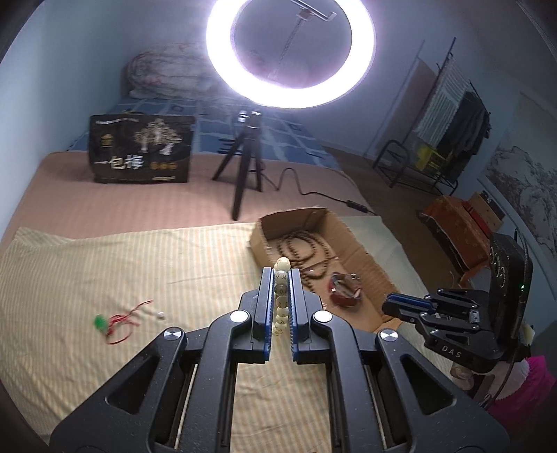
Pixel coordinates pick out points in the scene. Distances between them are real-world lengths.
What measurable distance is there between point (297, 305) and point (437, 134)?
2.343 m

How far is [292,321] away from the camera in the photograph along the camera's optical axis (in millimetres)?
80

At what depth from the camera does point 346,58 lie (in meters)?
0.254

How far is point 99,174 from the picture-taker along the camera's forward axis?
0.328 meters

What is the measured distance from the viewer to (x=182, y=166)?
0.402 m

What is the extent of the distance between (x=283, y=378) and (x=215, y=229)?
0.265 m

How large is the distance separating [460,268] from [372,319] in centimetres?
153.5

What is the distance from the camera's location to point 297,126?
3.470 ft

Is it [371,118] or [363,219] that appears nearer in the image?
[363,219]

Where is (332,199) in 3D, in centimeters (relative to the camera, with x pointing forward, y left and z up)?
(58.4, -14.9, 5.8)

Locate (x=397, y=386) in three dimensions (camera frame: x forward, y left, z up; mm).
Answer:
(41, -34, -48)

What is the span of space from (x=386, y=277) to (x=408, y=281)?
0.562ft

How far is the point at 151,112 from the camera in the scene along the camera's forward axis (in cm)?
68.5

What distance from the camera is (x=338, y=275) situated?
35.6 centimetres

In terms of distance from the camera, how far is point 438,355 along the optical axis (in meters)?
0.298

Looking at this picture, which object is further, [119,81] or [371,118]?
[371,118]

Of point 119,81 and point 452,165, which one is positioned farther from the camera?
point 452,165
